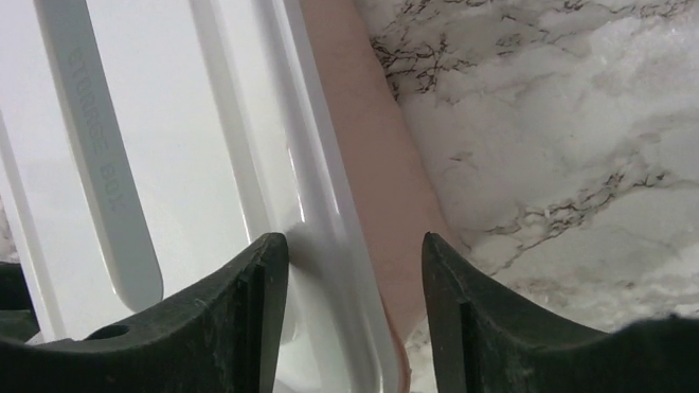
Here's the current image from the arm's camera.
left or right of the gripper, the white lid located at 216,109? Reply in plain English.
Looks like left.

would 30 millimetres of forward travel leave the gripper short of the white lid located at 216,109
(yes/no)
Yes

